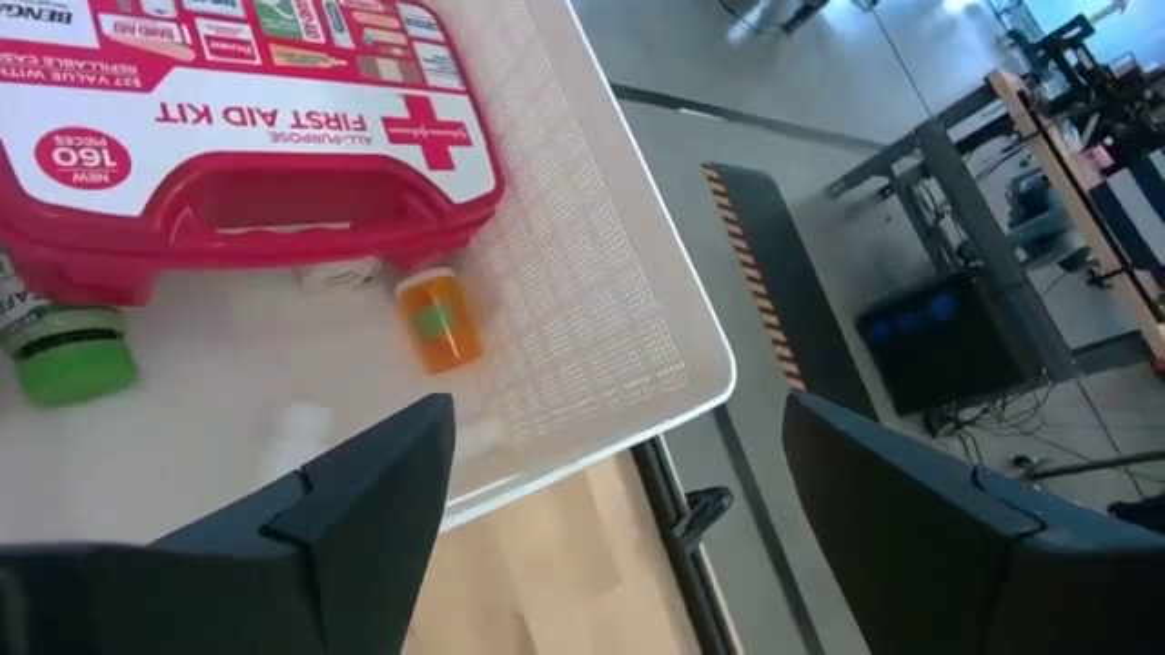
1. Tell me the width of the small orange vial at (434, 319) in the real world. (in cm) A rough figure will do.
roughly 4 cm
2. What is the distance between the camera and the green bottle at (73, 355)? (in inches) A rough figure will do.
roughly 11 in
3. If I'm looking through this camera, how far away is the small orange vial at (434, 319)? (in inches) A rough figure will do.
roughly 15 in
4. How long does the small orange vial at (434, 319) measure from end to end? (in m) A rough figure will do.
roughly 0.06 m
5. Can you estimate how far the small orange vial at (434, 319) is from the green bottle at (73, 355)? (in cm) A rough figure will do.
roughly 18 cm
